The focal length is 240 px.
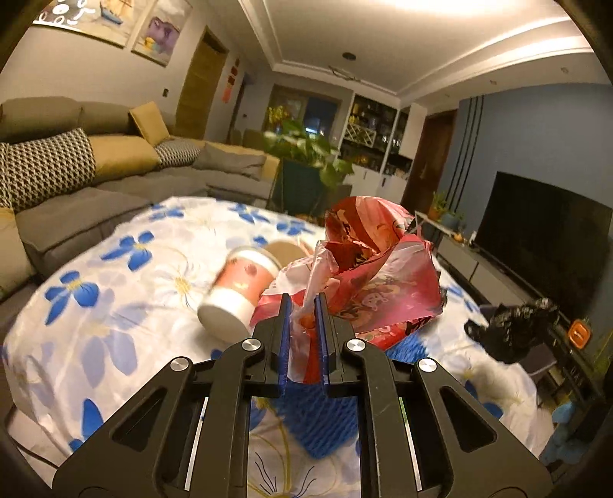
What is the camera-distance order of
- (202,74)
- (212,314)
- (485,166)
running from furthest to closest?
(202,74)
(485,166)
(212,314)

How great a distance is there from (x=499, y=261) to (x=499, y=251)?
0.312ft

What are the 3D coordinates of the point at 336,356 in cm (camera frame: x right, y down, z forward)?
(1.1, 3.6, 7.0)

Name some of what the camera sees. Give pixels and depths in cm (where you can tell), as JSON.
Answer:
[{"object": "table", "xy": [114, 290], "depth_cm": 18.0}, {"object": "blue mesh netting", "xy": [326, 413]}, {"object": "crumpled red snack wrapper", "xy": [379, 276], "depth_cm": 11.4}]

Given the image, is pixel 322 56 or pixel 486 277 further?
pixel 322 56

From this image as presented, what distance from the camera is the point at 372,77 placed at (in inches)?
133.90

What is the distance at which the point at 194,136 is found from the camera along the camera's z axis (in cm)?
278.4

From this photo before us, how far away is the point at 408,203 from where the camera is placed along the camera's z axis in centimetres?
393.9

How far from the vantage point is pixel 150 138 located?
132.7 centimetres

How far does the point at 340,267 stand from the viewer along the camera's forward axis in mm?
126

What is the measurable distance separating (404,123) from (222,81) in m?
3.462

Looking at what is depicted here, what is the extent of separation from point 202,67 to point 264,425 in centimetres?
340.2

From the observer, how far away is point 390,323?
0.103 meters

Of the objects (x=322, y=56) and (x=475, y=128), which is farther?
(x=322, y=56)

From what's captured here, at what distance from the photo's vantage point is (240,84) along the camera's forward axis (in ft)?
11.406

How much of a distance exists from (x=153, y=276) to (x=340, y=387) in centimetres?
24.2

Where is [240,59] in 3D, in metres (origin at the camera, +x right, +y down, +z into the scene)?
(-1.099, -3.205, 2.974)

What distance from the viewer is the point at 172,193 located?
3.573ft
